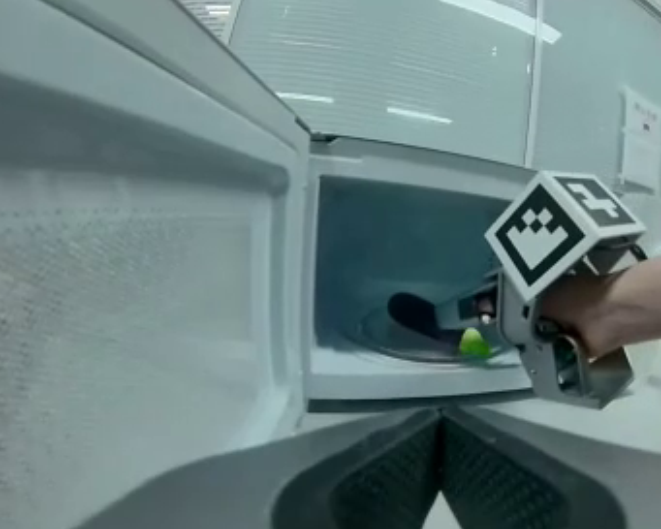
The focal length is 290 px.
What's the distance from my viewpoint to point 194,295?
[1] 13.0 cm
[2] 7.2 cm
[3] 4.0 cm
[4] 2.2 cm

1

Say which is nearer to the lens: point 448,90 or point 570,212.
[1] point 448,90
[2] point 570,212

2

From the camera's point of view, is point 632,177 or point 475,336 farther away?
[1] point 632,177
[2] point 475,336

1

